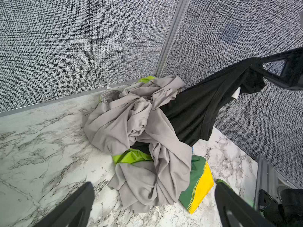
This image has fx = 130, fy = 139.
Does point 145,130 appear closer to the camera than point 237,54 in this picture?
yes
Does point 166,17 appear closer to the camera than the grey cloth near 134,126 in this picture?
no
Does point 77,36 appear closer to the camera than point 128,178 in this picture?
no
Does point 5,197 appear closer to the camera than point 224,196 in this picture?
no
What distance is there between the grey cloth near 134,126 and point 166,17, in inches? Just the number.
23.2
